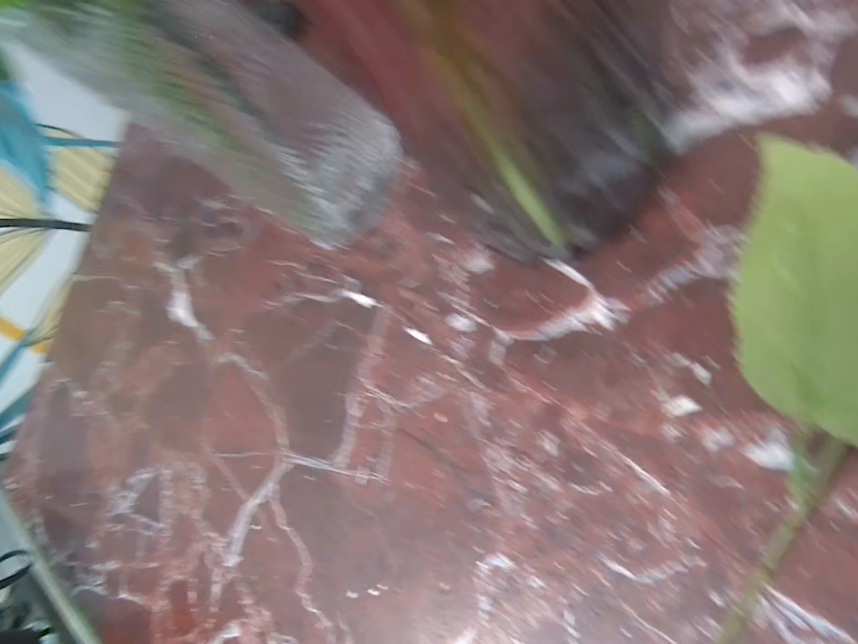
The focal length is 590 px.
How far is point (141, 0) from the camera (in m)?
0.247
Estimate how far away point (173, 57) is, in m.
0.266
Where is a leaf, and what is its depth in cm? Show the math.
Position in the image: (831, 296)
Edge pixels: (796, 144), (857, 445)
Apparent size = sqrt((857 - 796)**2 + (445 - 144)**2) = 307 px
True size ~ 9.1 cm
Depth = focal length * true size / apparent size = 590 * 9.1 / 307 = 17.5 cm
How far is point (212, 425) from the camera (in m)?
0.430
